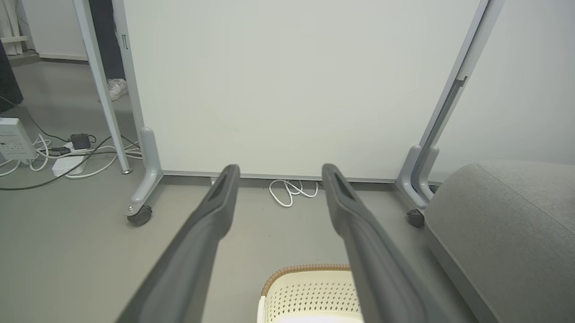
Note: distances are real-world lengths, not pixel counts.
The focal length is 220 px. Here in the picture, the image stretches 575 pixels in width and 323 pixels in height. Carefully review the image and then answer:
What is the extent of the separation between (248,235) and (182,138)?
38.2 centimetres

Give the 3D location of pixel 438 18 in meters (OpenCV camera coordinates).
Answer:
(0.426, -0.389, 0.605)

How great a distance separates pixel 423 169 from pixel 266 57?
74.1 cm

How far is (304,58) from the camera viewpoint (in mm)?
630

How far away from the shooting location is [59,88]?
163.8 cm

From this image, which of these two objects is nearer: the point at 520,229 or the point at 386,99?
the point at 520,229

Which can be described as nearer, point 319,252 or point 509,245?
point 509,245

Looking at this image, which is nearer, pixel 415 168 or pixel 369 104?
pixel 369 104

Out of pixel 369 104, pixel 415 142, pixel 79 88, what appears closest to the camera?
pixel 369 104

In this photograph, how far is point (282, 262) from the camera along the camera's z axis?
0.608 meters

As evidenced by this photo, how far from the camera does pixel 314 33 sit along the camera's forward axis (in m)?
0.600

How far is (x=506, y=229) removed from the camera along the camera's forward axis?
0.421 meters

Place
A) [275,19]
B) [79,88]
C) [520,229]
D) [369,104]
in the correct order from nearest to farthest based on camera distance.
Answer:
[520,229], [275,19], [369,104], [79,88]

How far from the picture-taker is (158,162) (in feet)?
2.469

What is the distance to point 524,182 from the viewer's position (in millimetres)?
449

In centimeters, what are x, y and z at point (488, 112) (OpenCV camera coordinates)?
(72.2, -15.1, 76.6)

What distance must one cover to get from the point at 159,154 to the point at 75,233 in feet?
1.058

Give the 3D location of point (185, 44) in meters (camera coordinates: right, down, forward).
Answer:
(-0.279, -0.298, 0.583)

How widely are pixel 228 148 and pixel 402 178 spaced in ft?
2.276

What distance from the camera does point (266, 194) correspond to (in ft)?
2.773

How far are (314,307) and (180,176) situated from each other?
0.674 meters

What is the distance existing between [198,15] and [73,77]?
2191mm

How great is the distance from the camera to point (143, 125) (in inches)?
27.06
